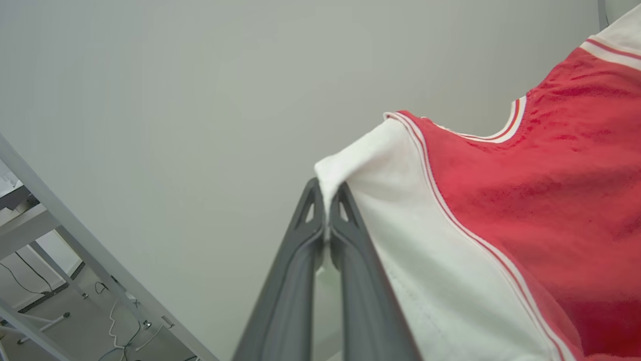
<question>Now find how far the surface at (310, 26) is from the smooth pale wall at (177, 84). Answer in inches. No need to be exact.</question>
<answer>9</answer>
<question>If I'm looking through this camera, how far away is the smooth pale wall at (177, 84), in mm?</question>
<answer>431</answer>
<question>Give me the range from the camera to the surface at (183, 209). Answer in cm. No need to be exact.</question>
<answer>50</answer>
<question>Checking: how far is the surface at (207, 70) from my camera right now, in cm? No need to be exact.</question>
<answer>44</answer>
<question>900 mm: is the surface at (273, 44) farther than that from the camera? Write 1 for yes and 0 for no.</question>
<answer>0</answer>
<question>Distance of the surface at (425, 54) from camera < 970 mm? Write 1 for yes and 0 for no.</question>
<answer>1</answer>
